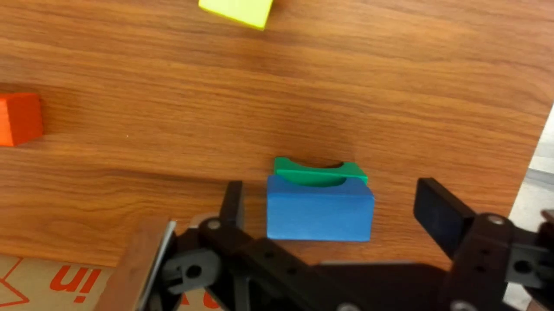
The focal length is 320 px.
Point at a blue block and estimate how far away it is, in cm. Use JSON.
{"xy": [320, 215], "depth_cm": 19.5}
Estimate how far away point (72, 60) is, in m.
0.218
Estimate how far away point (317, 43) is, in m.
0.220
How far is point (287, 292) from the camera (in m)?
0.077
